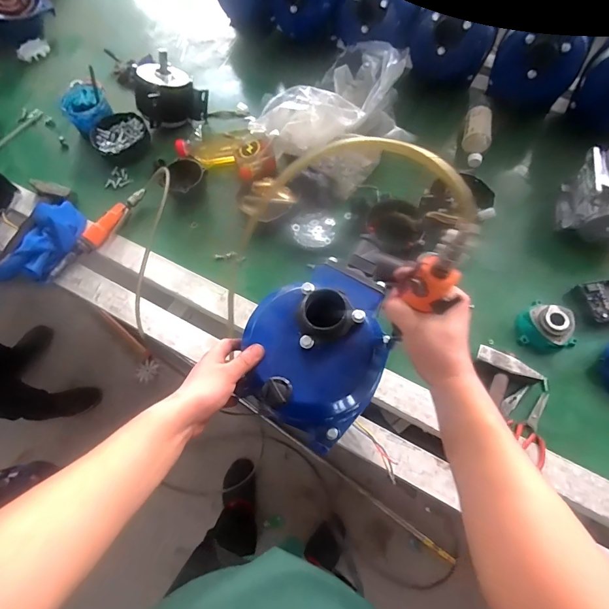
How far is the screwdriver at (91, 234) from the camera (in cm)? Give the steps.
Edge pixels: (49, 280), (142, 188)
Real size across the line of sight ≈ 30.6 cm
Size in pixels = √((142 - 49)² + (280 - 188)²) = 131 px
Focal length ≈ 370 px
Distance = focal length · real size / size in pixels = 370 · 30.6 / 131 = 86.4 cm
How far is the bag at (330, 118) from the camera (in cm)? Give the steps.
Edge pixels: (279, 162), (408, 50)
Real size across the line of sight ≈ 42.4 cm
Size in pixels = √((408 - 279)² + (162 - 50)²) = 171 px
Distance = focal length · real size / size in pixels = 370 · 42.4 / 171 = 91.7 cm
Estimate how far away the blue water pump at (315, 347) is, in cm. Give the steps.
Edge pixels: (372, 279), (270, 416)
Real size across the line of sight ≈ 24.1 cm
Size in pixels = √((372 - 270)² + (416 - 279)²) = 171 px
Distance = focal length · real size / size in pixels = 370 · 24.1 / 171 = 52.1 cm
